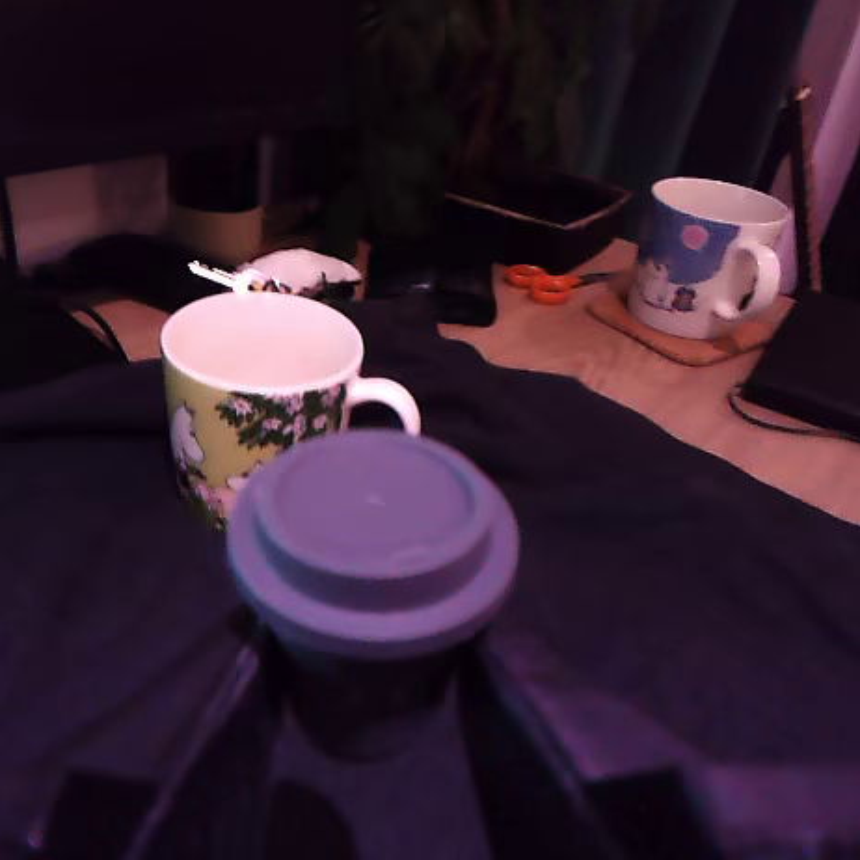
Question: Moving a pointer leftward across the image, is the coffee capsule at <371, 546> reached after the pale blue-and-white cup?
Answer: Yes.

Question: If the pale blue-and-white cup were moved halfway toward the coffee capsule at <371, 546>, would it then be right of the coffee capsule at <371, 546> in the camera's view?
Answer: Yes.

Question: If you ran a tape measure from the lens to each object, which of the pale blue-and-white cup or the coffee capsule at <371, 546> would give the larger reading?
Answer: The pale blue-and-white cup.

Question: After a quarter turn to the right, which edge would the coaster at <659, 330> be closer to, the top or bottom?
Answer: Bottom.

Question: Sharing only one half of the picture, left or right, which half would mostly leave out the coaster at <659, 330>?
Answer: Left.

